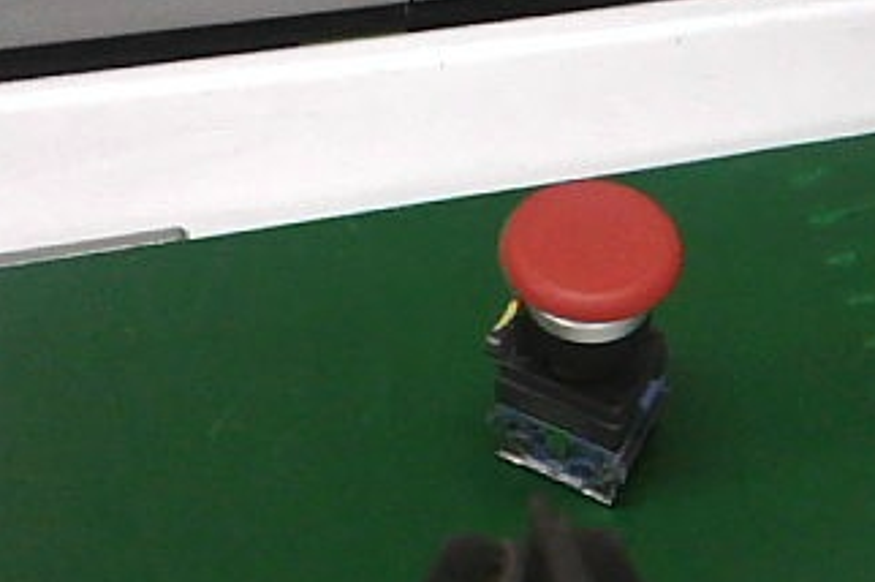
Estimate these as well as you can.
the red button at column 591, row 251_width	4 cm.
